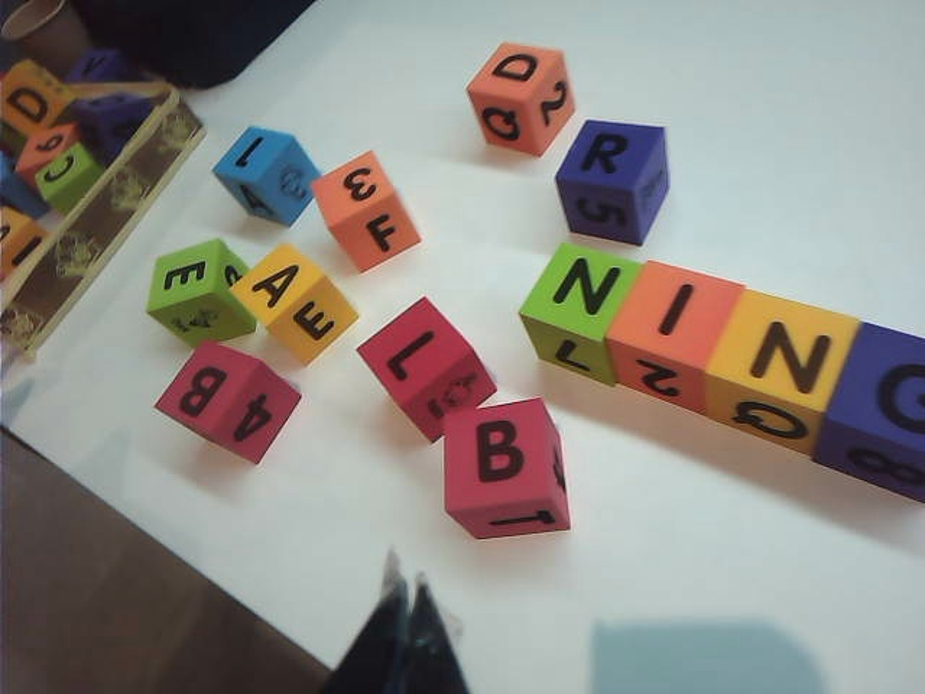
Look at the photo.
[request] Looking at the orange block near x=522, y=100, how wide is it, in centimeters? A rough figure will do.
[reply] Roughly 7 centimeters
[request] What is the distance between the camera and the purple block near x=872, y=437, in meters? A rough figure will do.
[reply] Roughly 0.27 meters
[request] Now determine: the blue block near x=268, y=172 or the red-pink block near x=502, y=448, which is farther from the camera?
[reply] The blue block
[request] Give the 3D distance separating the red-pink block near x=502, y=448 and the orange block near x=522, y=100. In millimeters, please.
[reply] Roughly 249 millimeters
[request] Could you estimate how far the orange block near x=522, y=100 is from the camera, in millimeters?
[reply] Roughly 440 millimeters
